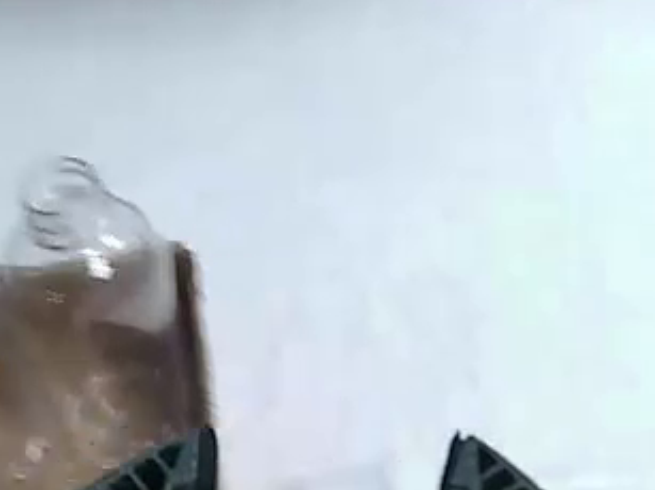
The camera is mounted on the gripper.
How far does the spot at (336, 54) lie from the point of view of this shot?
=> ~0.420 m
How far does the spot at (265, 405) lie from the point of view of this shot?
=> ~0.308 m
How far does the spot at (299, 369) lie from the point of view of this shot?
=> ~0.317 m
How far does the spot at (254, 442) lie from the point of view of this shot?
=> ~0.300 m
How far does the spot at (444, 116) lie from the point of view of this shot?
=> ~0.395 m
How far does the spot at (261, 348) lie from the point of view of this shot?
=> ~0.322 m
